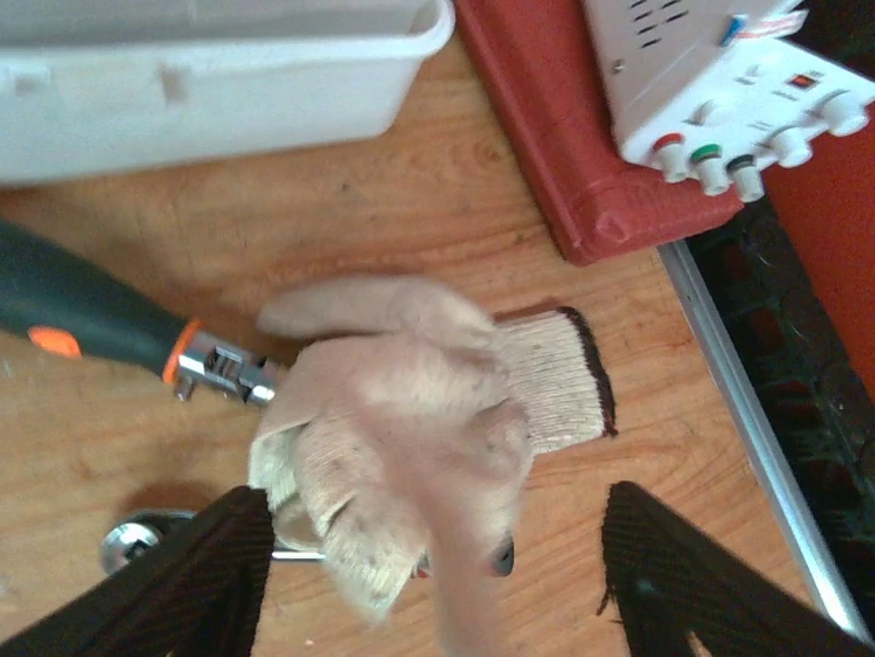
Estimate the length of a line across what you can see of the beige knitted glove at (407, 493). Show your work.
True size ~ 13.6 cm
Edge pixels: (379, 619), (453, 291)
Apparent size = sqrt((453 - 379)**2 + (619 - 291)**2) = 336 px
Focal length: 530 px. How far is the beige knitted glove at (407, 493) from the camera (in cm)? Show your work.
Depth = focal length * true size / apparent size = 530 * 13.6 / 336 = 21.5 cm
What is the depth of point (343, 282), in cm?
23.7
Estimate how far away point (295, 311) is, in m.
0.231
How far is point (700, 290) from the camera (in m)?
0.332
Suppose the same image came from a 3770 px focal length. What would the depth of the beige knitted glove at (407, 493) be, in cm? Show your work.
Depth = focal length * true size / apparent size = 3770 * 13.6 / 336 = 152.6 cm
